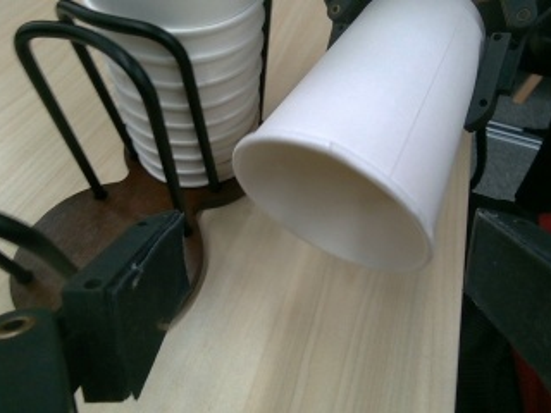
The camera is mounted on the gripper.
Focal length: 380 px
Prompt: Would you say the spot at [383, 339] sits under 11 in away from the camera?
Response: Yes

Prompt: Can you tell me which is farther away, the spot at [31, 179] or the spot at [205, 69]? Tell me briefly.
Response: The spot at [31, 179] is farther.

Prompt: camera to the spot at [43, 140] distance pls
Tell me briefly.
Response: I'd estimate 11.4 in.

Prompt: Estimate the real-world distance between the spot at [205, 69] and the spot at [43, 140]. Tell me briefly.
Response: Roughly 6.9 in.

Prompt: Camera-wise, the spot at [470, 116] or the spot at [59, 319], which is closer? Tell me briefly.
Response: The spot at [59, 319], I think.

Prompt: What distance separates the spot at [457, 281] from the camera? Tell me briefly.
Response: That's 9.5 in.

